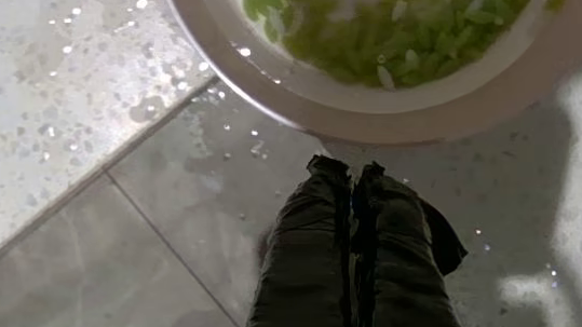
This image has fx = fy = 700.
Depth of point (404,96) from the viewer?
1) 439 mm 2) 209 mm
2) 209 mm

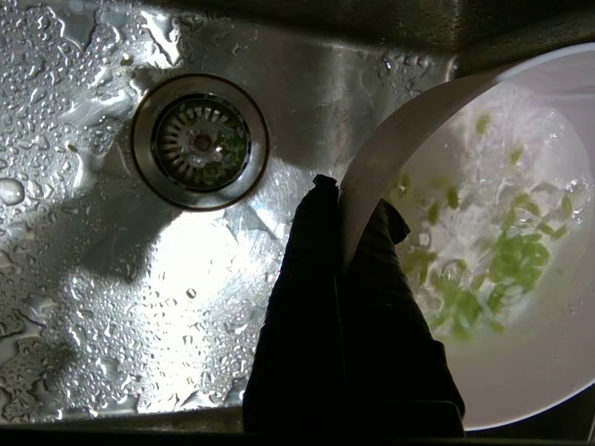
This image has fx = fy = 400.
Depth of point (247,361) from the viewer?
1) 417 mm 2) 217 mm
1) 417 mm

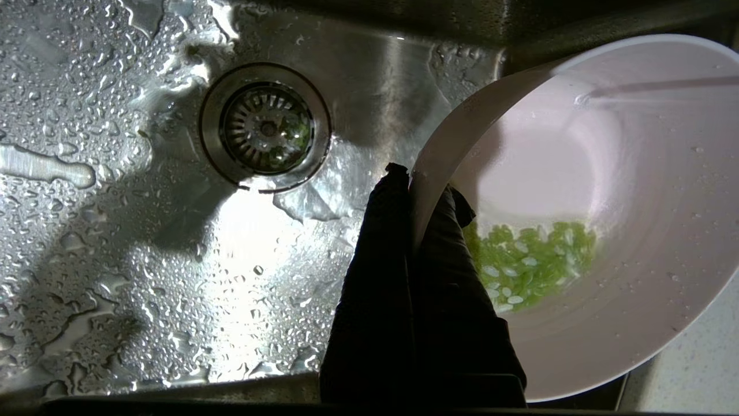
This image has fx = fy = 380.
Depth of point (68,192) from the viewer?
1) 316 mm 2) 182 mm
1) 316 mm

